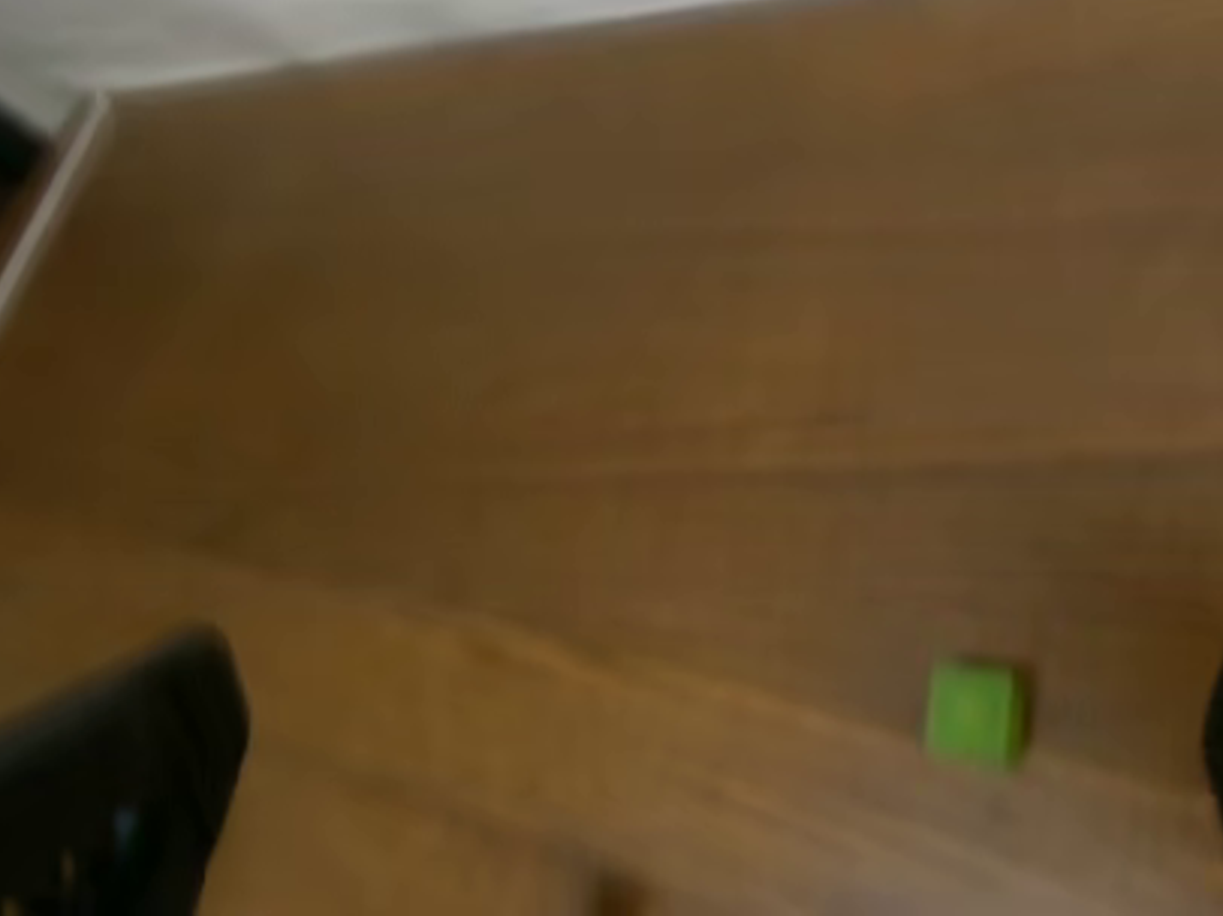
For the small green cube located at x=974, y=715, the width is 3.1 cm.
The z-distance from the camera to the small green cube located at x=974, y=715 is 33.2 cm.
